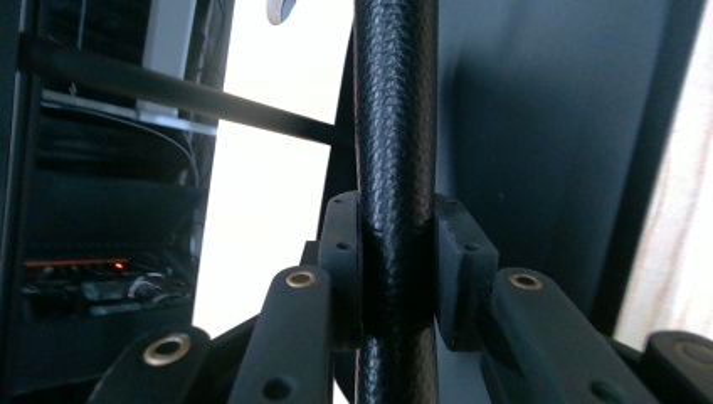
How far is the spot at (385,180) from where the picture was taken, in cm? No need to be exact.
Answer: The depth is 9 centimetres.
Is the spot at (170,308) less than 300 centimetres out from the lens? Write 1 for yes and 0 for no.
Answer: 1
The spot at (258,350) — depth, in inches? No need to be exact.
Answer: 2 inches, roughly.
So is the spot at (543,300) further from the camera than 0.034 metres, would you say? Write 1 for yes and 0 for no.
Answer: 1
